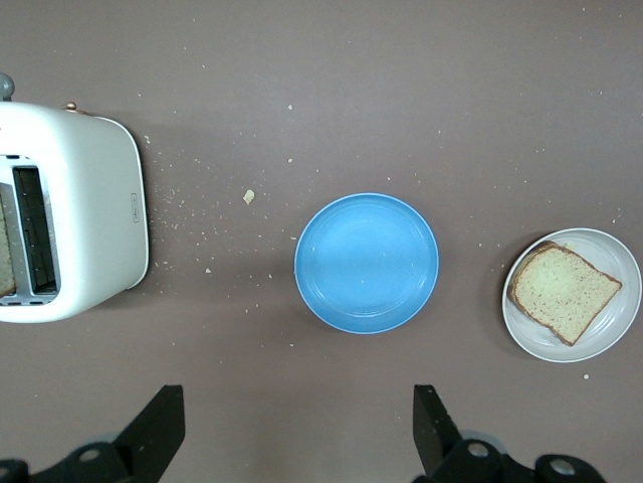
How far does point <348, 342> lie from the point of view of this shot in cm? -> 57.9 centimetres.
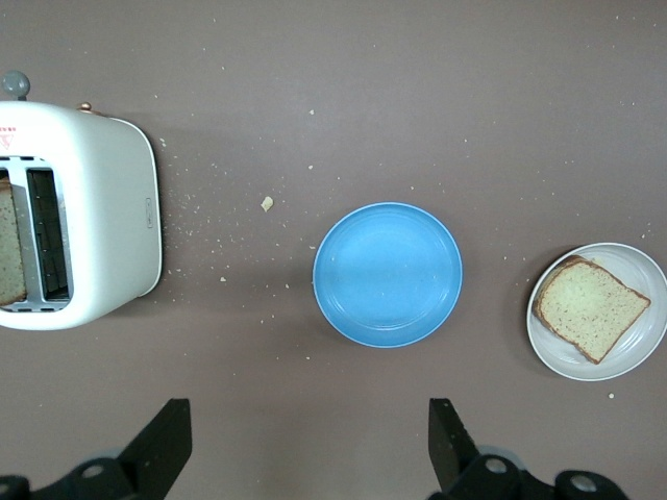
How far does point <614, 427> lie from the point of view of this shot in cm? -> 60.4 centimetres.
